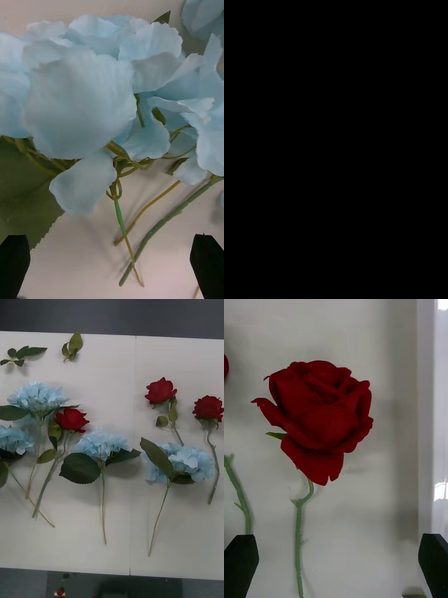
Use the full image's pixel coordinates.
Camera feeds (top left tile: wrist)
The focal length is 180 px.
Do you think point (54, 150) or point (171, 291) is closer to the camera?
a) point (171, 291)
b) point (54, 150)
b
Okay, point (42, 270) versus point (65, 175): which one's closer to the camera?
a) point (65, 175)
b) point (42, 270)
a
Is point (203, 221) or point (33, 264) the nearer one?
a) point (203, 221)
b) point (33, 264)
b
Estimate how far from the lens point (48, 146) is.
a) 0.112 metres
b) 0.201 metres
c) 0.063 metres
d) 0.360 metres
c
